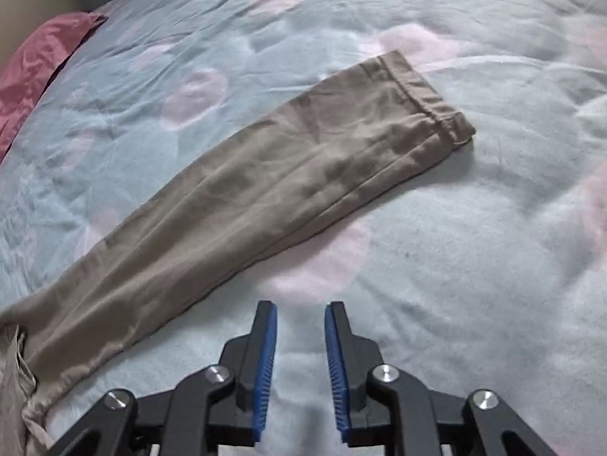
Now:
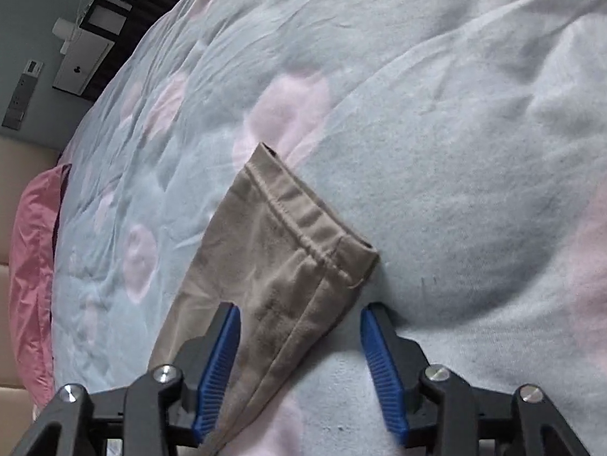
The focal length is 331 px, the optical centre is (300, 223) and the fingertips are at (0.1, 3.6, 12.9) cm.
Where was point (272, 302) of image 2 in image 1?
[385, 136]
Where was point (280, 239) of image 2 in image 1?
[399, 105]
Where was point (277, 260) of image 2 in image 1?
[390, 117]
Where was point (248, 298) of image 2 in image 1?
[353, 133]
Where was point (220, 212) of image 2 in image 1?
[342, 75]
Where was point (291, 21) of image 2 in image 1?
out of view
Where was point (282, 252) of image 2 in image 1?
[397, 113]
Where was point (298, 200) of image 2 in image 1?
[421, 89]
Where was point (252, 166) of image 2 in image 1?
[385, 58]
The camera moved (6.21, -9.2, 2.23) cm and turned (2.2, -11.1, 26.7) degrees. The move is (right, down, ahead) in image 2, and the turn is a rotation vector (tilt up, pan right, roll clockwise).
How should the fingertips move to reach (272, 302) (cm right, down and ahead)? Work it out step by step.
Match in image 1: (385, 136)
Lens distortion: small
Corrected for the turn = (385, 136) rotated by (-2.2, 11.1, -26.7) degrees = (405, 99)
Disparity in y = 99 - 302 = -203 px
Pixels from centre = 99 - 223 = -124 px
Depth = (focal length × move down - pixels from centre × move ahead) / disparity = (331 × (-9.2) - (-124) × 2.23) / (-203) = (-3045.2 - (-276.52)) / (-203) = -2768.68 / (-203) = 13.6 cm
Right of the camera = (x - centre x) × depth / focal length = (272 - 300) × 13.6 / 331 = -1.2 cm
Down from the camera = (y - centre y) × depth / focal length = (302 - 223) × 13.6 / 331 = 3.2 cm
Offset = (right, down, depth) - fingertips = (-1.2, 3.2, 13.6) - (0.1, 3.6, 12.9) = (-1.3, -0.4, 0.7) cm
If I closed now, would that point be between the fingertips? maybe
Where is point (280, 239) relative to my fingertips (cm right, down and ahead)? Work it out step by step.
Match in image 1: (399, 105)
Lens distortion: too large to triangulate
Depth ≈ 13.7 cm
Right of the camera = (x - centre x) × depth / focal length = (280 - 300) × 13.7 / 331 = -0.8 cm
Down from the camera = (y - centre y) × depth / focal length = (239 - 223) × 13.7 / 331 = 0.7 cm
Offset = (right, down, depth) - fingertips = (-0.8, 0.7, 13.7) - (0.1, 3.6, 12.9) = (-0.9, -2.9, 0.8) cm
If I closed now, would that point be between the fingertips? no
